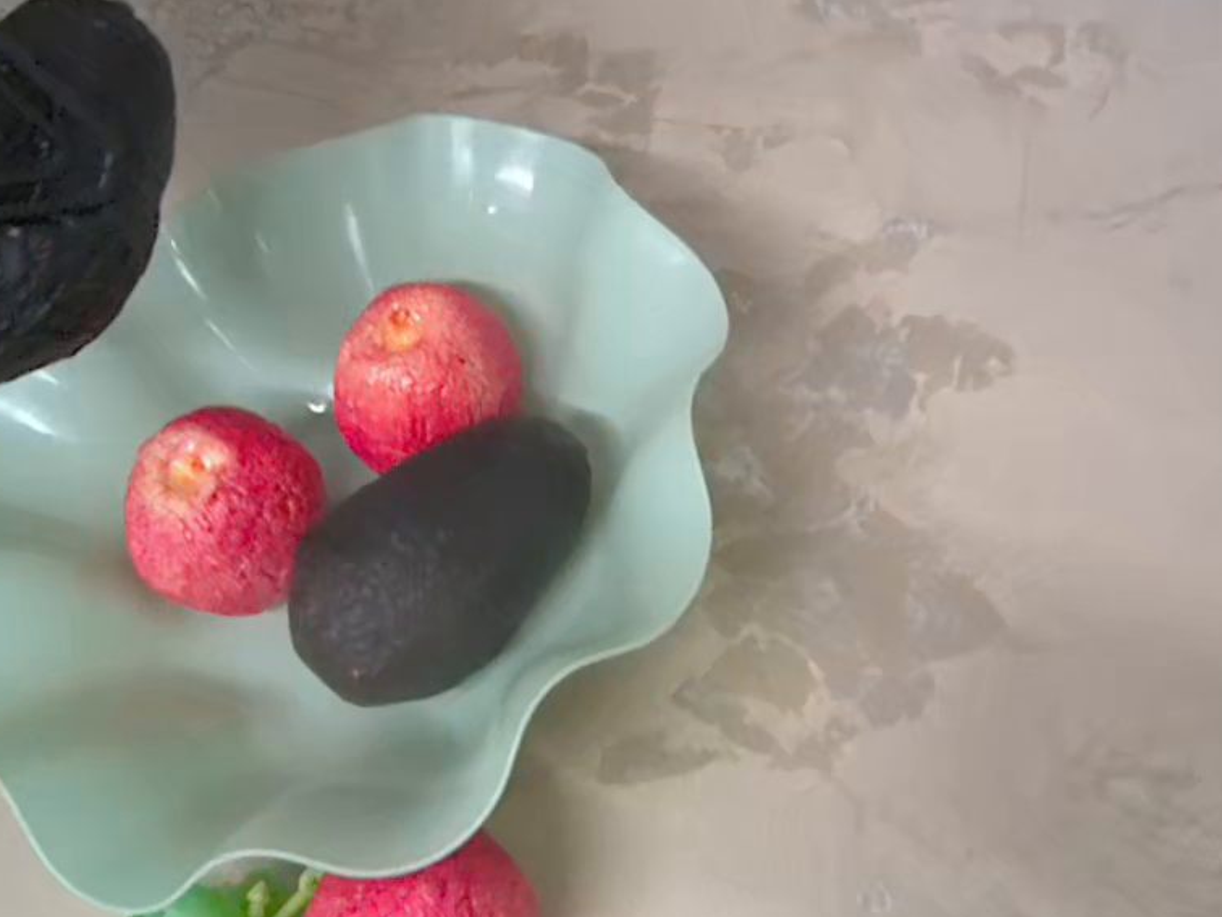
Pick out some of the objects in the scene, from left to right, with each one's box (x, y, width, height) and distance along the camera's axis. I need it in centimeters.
red apple: [124, 408, 201, 208], 30.6 cm
red apple: [335, 283, 189, 188], 31.3 cm

